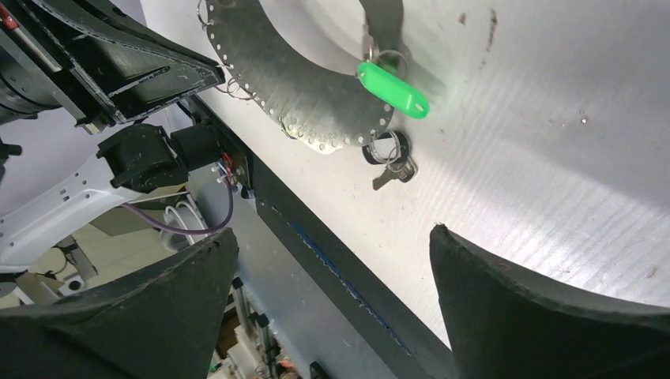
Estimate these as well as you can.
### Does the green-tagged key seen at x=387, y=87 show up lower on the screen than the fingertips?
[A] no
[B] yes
[A]

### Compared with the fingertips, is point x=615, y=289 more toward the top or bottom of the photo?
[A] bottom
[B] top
[A]

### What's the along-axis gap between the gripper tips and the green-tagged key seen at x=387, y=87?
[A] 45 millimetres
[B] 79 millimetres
[B]

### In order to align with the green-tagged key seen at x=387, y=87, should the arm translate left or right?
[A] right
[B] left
[A]

